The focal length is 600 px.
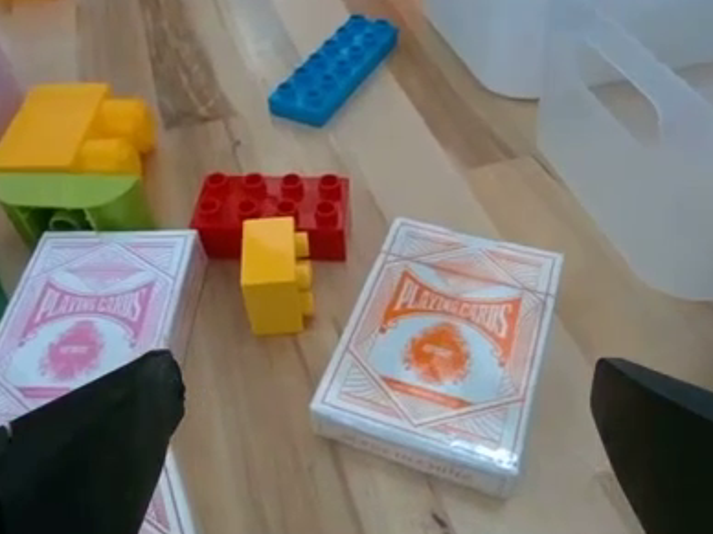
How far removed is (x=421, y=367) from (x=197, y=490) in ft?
0.271

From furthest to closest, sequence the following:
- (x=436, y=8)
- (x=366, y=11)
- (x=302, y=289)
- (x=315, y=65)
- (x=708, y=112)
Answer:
(x=366, y=11) > (x=436, y=8) > (x=315, y=65) > (x=302, y=289) > (x=708, y=112)

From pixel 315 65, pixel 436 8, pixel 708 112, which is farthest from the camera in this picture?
pixel 436 8

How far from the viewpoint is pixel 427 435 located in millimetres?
181

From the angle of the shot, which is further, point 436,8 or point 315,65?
point 436,8

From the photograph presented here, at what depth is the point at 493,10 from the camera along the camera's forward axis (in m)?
0.293

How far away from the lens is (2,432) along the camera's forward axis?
0.233 feet

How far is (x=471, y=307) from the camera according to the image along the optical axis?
0.212 meters

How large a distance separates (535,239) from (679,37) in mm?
140

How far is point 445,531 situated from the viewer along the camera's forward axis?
181 mm

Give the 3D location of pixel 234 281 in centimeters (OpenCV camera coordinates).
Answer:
(-5.1, 0.6, 24.7)

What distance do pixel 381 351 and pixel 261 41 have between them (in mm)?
250

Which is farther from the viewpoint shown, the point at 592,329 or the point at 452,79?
the point at 452,79

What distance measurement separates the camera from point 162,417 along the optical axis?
0.098 metres

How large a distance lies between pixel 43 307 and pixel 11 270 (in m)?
0.052

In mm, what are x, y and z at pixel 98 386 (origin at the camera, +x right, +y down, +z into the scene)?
(-38, 18, 87)

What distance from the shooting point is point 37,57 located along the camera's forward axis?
369 mm

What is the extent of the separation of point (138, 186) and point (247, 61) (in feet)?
0.471

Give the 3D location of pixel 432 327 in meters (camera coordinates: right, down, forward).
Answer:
(0.026, 0.021, 0.207)

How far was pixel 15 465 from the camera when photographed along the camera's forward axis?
6.3 cm

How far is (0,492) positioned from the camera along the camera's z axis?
2.29 inches

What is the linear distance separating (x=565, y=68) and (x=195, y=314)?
183mm

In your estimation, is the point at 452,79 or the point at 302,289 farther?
the point at 452,79
